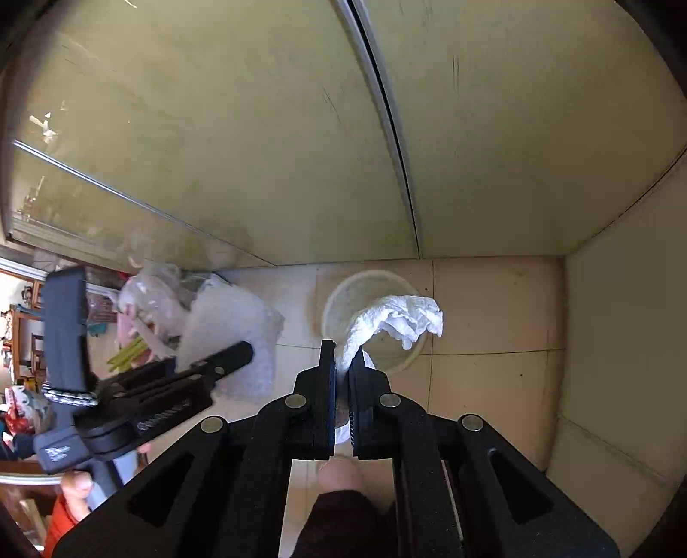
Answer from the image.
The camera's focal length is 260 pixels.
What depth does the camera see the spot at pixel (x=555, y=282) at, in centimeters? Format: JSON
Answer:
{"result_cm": 41}
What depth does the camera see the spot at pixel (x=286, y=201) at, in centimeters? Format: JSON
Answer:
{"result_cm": 28}
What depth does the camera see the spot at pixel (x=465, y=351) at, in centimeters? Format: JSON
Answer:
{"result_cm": 48}
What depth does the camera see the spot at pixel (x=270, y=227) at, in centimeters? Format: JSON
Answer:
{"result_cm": 36}
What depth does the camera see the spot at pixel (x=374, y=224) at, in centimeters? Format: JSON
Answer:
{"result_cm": 34}
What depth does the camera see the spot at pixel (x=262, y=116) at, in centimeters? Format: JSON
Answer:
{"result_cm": 15}
